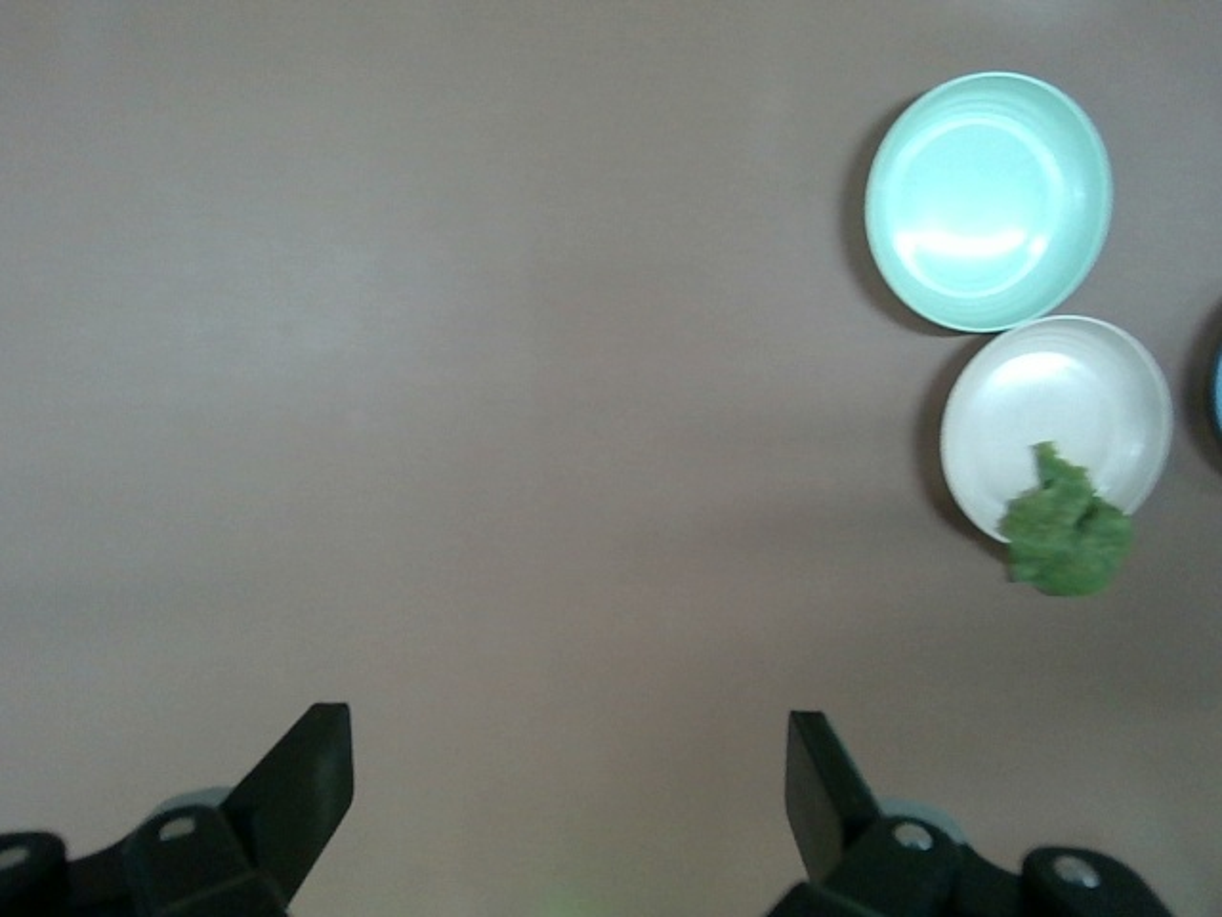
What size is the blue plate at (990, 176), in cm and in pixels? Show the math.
Actual span ≈ 19.9 cm
Opposite edges: (988, 73), (988, 331)
Apparent span = 331 − 73 = 258 px
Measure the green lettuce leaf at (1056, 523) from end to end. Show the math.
Actual span ≈ 11.0 cm
Opposite edges: (1011, 502), (1125, 555)
Apparent span = √((1125 − 1011)² + (555 − 502)²) = 126 px
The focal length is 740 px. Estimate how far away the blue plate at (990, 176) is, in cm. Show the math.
Distance from the camera = focal length × actual span ÷ apparent span = 740 × 19.9 ÷ 258 = 57.1 cm
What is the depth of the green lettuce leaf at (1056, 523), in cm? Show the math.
Distance from the camera = focal length × actual span ÷ apparent span = 740 × 11.0 ÷ 126 = 64.6 cm
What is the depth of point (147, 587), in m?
0.612
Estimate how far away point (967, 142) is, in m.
0.592
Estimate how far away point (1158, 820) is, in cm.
70.5
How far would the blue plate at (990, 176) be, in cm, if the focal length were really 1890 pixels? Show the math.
Distance from the camera = focal length × actual span ÷ apparent span = 1890 × 19.9 ÷ 258 = 145.8 cm
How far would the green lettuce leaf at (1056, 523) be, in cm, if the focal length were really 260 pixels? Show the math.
Distance from the camera = focal length × actual span ÷ apparent span = 260 × 11.0 ÷ 126 = 22.7 cm
